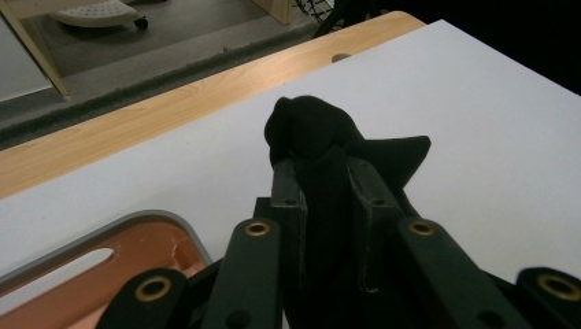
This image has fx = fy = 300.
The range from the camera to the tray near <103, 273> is 22.9 cm.
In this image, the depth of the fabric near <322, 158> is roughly 9.6 cm.
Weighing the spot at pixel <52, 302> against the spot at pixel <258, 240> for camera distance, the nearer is the spot at pixel <258, 240>.
